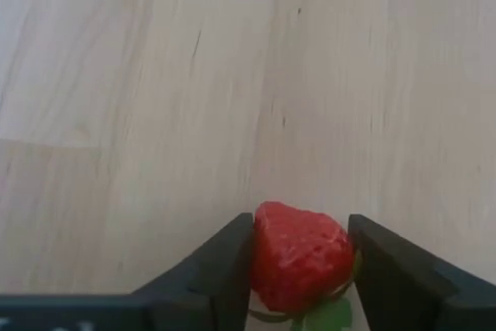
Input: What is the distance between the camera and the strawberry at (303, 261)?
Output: ~9.2 cm
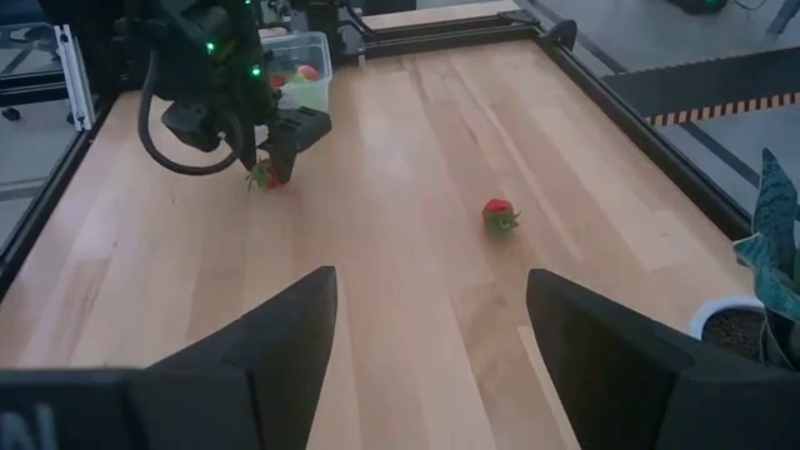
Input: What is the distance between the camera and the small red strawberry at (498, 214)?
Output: ~41.2 cm
